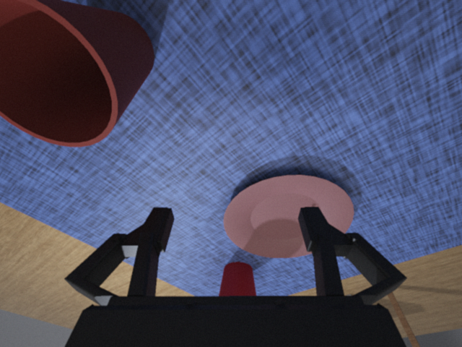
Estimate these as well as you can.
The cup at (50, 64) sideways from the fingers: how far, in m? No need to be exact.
About 0.13m to the left, I think.
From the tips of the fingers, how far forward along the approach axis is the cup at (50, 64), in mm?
Approx. 74mm.
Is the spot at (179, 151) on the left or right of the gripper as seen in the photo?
I'm going with left.
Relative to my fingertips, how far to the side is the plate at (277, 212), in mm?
For the plate at (277, 212): 58mm to the right.
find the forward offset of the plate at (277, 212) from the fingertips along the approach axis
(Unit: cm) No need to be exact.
12cm along the approach axis.
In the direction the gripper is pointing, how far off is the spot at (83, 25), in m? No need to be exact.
The spot at (83, 25): 0.03m.
